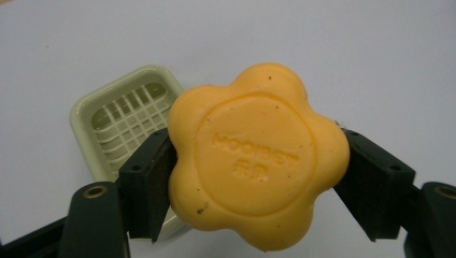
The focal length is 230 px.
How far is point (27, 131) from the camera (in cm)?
20.5
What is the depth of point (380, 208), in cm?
6.9
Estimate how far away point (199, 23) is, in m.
0.258
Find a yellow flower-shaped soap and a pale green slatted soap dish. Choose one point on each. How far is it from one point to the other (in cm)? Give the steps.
Yellow flower-shaped soap: at (264, 153), depth ≈ 6.9 cm
Pale green slatted soap dish: at (119, 113), depth ≈ 19.6 cm
Difference in the image plane ≈ 10.4 cm
Depth difference = 19.6 − 6.9 = 12.7 cm
Distance = √(difference in the image plane² + depth difference²) = √(10.4² + 12.7²) = 16.4 cm
